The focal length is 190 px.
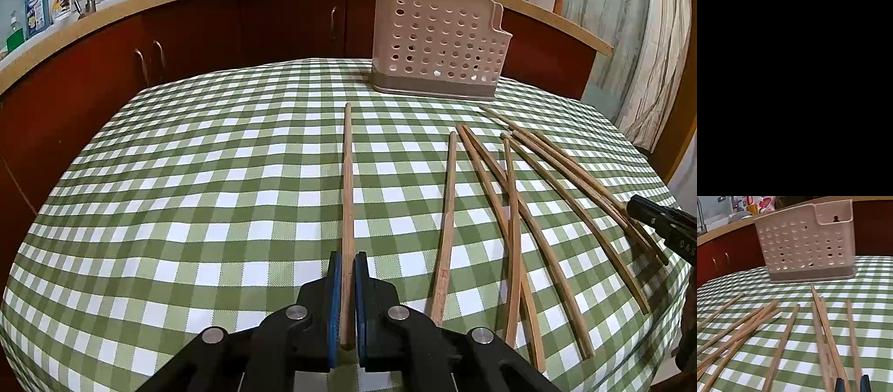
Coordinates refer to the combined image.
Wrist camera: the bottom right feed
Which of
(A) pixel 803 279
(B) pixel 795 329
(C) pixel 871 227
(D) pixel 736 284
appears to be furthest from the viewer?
(C) pixel 871 227

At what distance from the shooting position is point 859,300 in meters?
0.248

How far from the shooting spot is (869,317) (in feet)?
0.683

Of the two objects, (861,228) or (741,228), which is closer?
(861,228)

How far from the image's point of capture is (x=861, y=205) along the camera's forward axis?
1.968 ft

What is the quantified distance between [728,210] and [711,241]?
0.758m

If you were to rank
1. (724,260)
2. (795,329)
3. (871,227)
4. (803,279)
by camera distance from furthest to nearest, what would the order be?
1. (724,260)
2. (871,227)
3. (803,279)
4. (795,329)

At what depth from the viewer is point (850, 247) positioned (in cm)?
31.0

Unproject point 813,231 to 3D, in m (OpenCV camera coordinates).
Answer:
(0.026, -0.108, 0.308)

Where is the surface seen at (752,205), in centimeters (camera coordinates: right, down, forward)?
(-34.9, -64.7, 122.8)

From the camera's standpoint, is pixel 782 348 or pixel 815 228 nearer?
pixel 782 348

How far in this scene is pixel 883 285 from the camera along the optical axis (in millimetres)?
275

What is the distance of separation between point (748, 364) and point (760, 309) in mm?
120

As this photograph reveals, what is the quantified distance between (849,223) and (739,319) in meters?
0.237

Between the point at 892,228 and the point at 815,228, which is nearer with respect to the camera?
the point at 815,228

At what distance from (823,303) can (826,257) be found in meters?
0.101

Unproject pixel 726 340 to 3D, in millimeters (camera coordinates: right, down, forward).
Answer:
(-103, 61, 254)

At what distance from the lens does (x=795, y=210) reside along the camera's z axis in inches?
11.81

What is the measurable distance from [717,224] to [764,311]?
1297 mm

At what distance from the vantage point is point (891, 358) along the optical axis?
142mm

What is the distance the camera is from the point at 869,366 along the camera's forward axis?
143 millimetres

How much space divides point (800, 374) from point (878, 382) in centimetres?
7.2

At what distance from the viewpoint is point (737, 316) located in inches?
12.28
